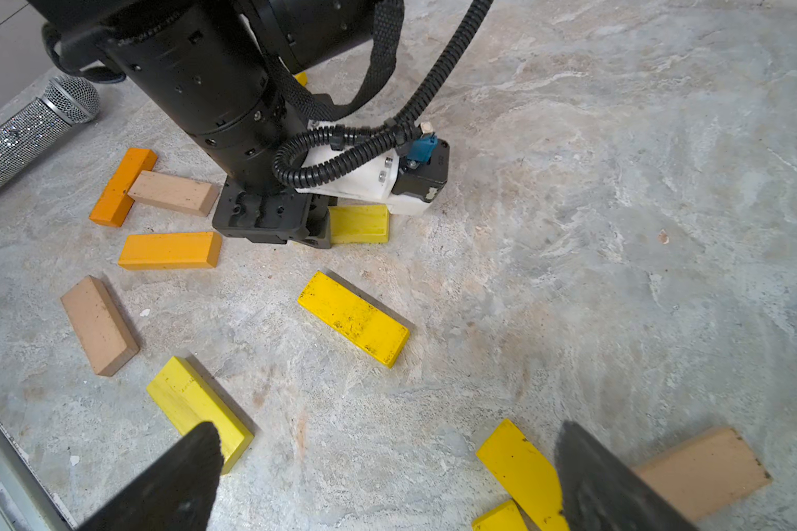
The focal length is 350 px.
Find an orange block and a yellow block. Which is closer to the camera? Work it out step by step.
Orange block: pixel (110, 211), depth ≈ 36.5 cm
Yellow block: pixel (190, 404), depth ≈ 26.6 cm
Comparison: 26.6 < 36.5
Closer to the camera: yellow block
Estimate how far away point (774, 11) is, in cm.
36.5
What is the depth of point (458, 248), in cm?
30.4
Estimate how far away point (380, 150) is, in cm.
18.4
